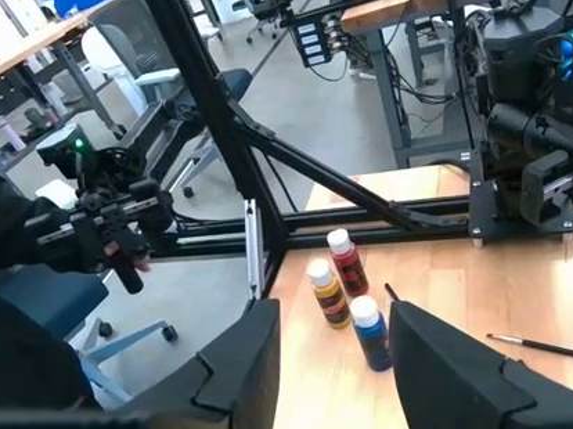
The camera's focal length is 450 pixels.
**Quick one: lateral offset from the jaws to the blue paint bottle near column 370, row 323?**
6cm to the right

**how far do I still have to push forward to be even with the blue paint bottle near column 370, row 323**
31cm

